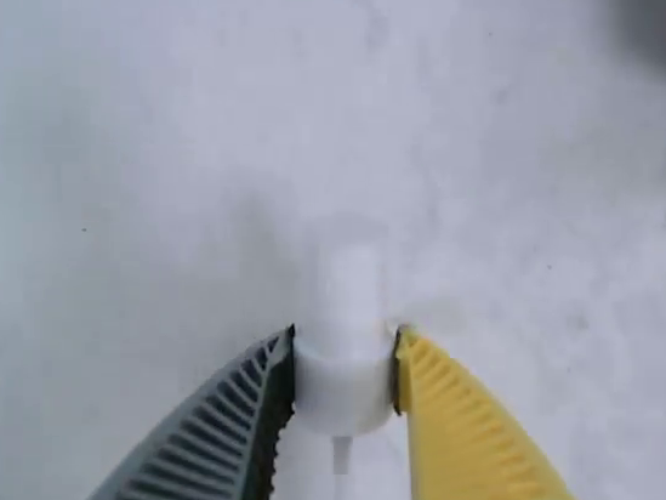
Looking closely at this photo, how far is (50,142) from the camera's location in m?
0.184

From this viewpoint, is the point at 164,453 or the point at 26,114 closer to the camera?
the point at 164,453

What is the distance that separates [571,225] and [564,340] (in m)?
0.033

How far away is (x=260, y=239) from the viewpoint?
0.172m

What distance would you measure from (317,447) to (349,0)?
0.456 ft

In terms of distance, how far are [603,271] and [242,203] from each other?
109 mm

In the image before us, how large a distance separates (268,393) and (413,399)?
2.8cm

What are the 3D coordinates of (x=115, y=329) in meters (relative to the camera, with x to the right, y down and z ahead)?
(-0.069, 0.025, 0.175)

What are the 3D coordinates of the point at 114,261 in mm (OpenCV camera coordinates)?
(-70, 4, 178)

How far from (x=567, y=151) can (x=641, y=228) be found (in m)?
0.030

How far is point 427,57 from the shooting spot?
6.68 inches

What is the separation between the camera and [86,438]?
17.3 centimetres

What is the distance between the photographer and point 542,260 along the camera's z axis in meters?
0.158

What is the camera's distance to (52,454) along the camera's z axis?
174mm

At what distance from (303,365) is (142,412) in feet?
0.253

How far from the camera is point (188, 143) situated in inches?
7.01

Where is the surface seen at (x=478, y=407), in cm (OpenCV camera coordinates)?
(2.7, 2.9, 10.1)

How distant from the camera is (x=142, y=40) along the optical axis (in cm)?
18.3

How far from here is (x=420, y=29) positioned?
0.561 feet

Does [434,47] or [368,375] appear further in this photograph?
[434,47]

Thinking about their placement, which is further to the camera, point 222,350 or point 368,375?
point 222,350
